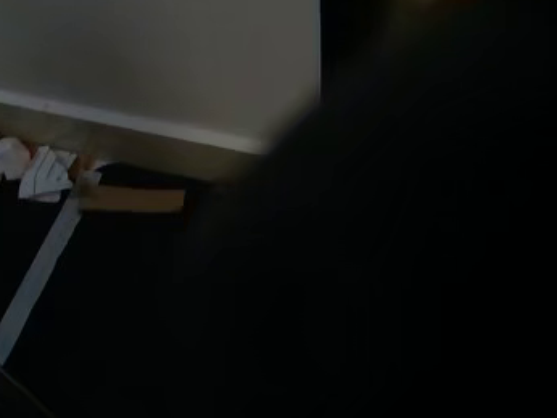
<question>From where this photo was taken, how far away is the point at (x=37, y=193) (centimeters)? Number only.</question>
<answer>87.3</answer>
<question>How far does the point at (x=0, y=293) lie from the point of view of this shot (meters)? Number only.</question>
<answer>0.810</answer>
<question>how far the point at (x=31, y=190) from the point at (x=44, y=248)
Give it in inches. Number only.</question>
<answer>3.4</answer>
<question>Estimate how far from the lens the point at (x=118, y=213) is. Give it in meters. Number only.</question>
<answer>0.850</answer>
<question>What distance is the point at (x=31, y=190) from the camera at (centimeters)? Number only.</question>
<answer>87.6</answer>
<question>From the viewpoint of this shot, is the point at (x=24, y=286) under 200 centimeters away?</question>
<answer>yes</answer>
